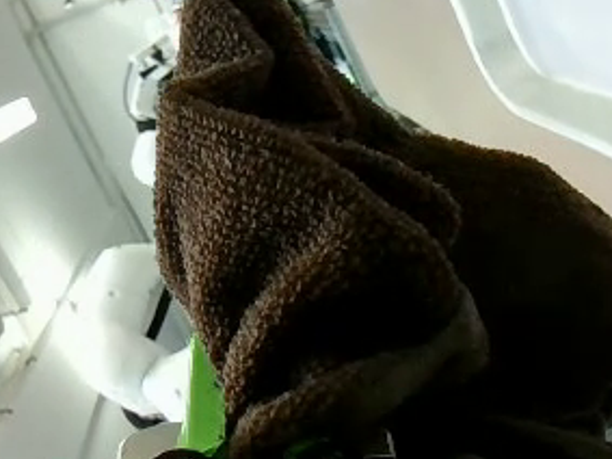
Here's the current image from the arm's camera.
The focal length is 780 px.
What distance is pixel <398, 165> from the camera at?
approx. 0.126 m
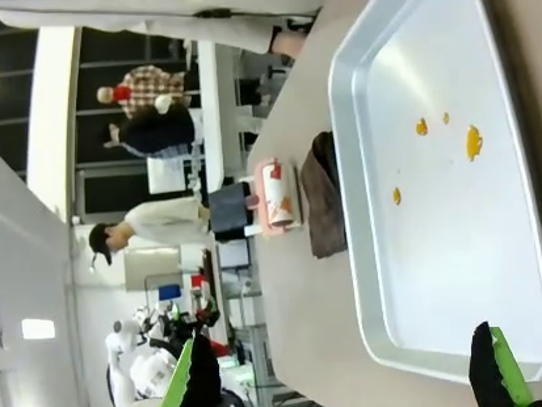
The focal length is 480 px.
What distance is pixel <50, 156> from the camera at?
approx. 5.763 m
